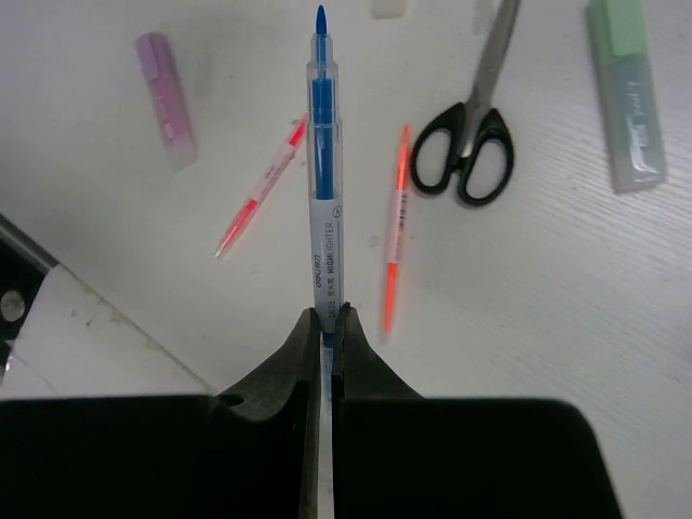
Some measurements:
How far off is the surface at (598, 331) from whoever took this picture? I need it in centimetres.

The surface at (598, 331) sits about 24.5 cm away.

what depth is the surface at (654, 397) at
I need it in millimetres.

234 mm or so.

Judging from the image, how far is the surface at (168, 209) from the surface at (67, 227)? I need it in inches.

Somewhere around 4.5 in.

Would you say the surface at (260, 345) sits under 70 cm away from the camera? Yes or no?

yes

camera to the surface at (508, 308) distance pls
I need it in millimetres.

261 mm.

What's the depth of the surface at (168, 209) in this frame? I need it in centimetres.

Looks like 34.7 cm.

